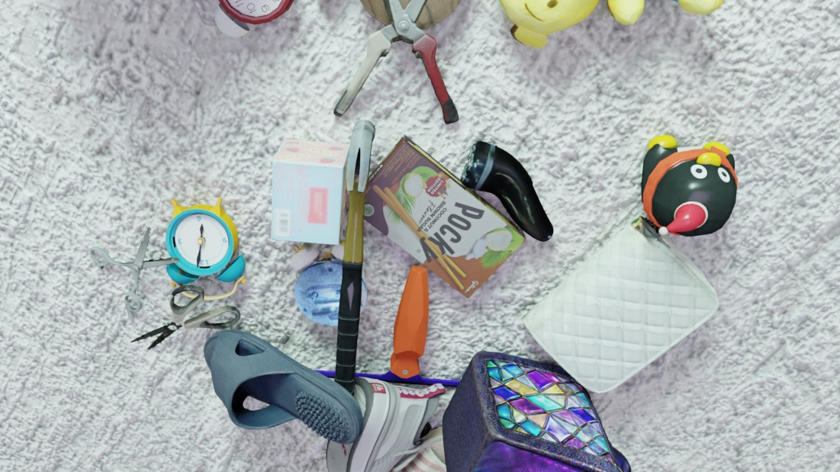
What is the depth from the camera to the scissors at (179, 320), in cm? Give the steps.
Opposite edges: (131, 342), (240, 314)
Actual size across the view ≈ 14.5 cm
Apparent size = √((240 − 131)² + (342 − 314)²) = 113 px
Focal length ≈ 700 px
Distance = focal length × actual size ÷ apparent size = 700 × 14.5 ÷ 113 = 89.8 cm
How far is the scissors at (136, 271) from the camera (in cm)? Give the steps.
Opposite edges: (92, 248), (134, 315)
Actual size across the view ≈ 9.9 cm
Apparent size = √((134 − 92)² + (315 − 248)²) = 79 px
Distance = focal length × actual size ÷ apparent size = 700 × 9.9 ÷ 79 = 87.7 cm
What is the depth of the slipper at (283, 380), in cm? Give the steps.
Opposite edges: (204, 346), (358, 437)
Actual size across the view ≈ 21.8 cm
Apparent size = √((358 − 204)² + (437 − 346)²) = 179 px
Distance = focal length × actual size ÷ apparent size = 700 × 21.8 ÷ 179 = 85.3 cm
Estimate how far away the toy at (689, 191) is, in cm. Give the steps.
Opposite edges: (674, 137), (674, 235)
Actual size across the view ≈ 10.4 cm
Apparent size = 235 − 137 = 98 px
Distance = focal length × actual size ÷ apparent size = 700 × 10.4 ÷ 98 = 74.3 cm
